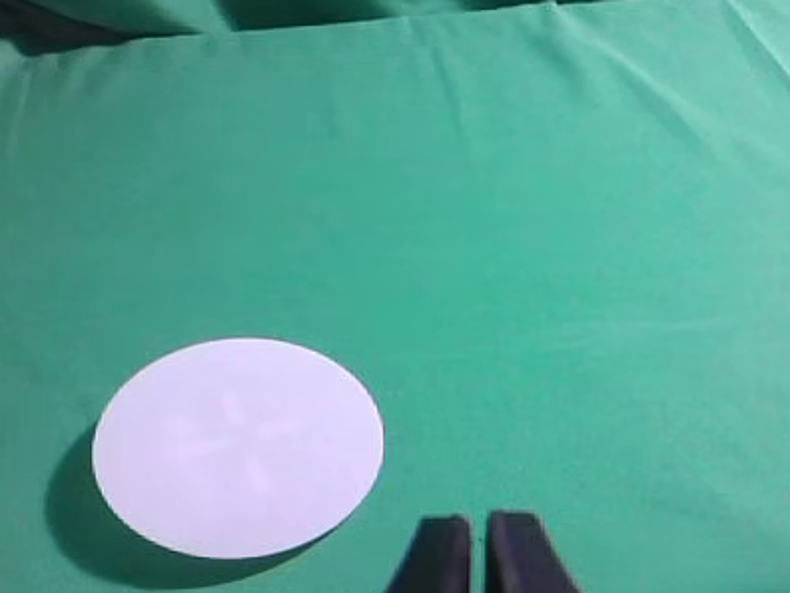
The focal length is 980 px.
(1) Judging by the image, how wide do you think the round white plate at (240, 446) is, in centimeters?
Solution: In reality, the round white plate at (240, 446) is 11.7 centimeters wide.
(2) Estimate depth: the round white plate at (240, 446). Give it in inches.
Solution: The round white plate at (240, 446) is at a depth of 16.1 inches.
